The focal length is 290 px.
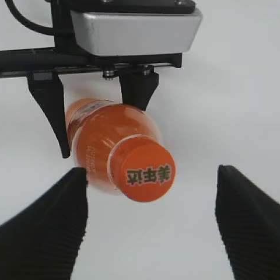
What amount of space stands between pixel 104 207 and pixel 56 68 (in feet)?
0.69

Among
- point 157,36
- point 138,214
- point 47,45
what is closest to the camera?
point 157,36

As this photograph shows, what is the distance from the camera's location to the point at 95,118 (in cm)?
18.1

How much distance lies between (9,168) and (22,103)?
75 millimetres

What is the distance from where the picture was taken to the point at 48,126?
1.131 feet

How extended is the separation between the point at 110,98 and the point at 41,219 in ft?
0.94

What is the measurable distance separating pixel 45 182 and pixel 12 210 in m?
0.05

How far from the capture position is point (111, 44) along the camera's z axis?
156mm

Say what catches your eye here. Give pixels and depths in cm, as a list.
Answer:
- cap [143,170]: 13.4 cm

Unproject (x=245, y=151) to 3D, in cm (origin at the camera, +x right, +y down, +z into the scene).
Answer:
(16.1, 1.7, 43.2)

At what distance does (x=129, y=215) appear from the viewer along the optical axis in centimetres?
38.9

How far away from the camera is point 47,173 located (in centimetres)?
35.2

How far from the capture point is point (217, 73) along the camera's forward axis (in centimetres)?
40.0

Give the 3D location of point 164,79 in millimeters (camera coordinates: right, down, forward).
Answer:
(32, -81, 378)

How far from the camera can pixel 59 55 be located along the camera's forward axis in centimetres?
21.2

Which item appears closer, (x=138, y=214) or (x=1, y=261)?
(x=1, y=261)

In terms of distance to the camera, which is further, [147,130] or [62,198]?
[147,130]

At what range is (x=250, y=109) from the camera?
42.5cm
